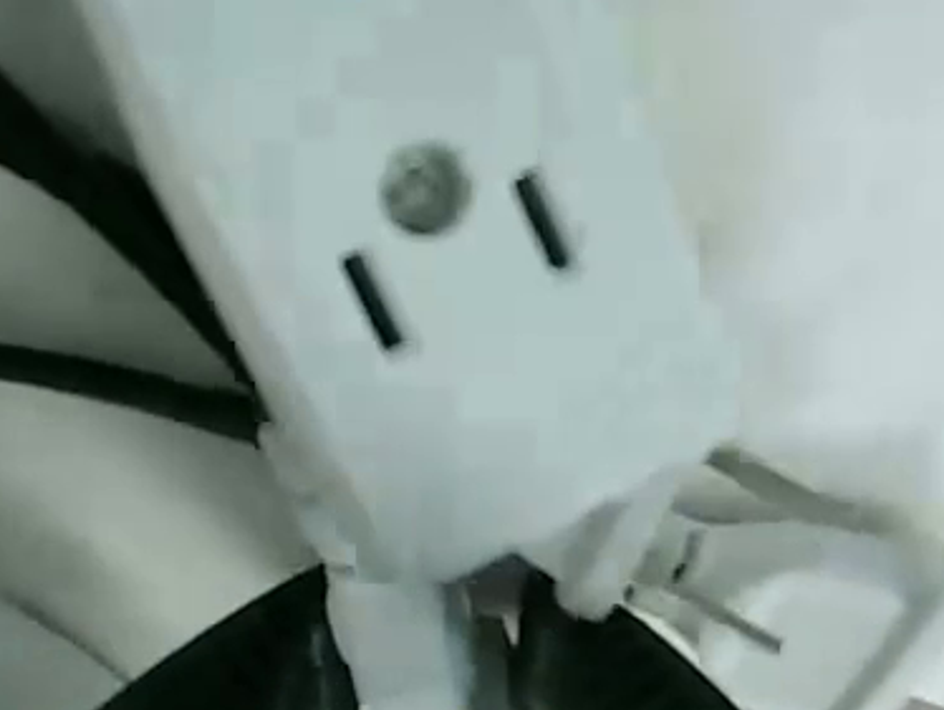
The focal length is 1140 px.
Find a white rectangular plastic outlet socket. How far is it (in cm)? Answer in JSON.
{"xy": [362, 59], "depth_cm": 8.9}
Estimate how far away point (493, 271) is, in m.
0.10
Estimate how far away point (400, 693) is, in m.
0.12
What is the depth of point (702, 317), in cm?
10.0
